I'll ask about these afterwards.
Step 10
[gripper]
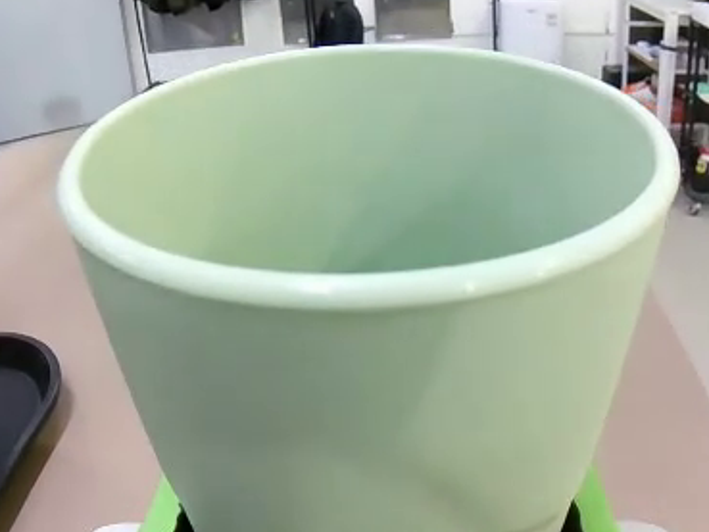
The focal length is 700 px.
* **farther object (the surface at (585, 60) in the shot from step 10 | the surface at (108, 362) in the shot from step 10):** The surface at (585, 60) in the shot from step 10.
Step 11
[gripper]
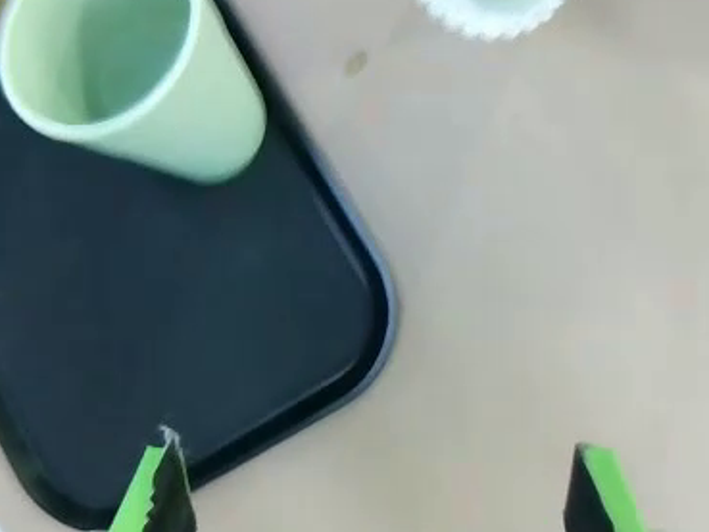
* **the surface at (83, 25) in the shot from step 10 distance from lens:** 3.75 m.
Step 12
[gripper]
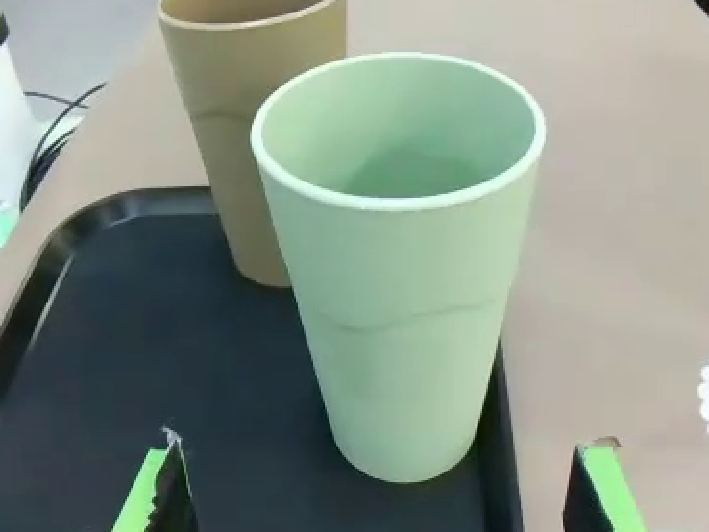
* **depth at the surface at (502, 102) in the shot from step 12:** 0.22 m.
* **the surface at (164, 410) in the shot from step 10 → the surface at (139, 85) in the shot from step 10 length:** 4.21 m.
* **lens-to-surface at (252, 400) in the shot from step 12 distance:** 0.32 m.
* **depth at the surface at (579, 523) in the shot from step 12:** 0.12 m.
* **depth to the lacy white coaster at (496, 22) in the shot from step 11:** 0.38 m.
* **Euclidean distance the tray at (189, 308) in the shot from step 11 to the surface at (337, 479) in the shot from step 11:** 0.13 m.
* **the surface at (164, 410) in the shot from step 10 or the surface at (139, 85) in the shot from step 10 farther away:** The surface at (139, 85) in the shot from step 10.
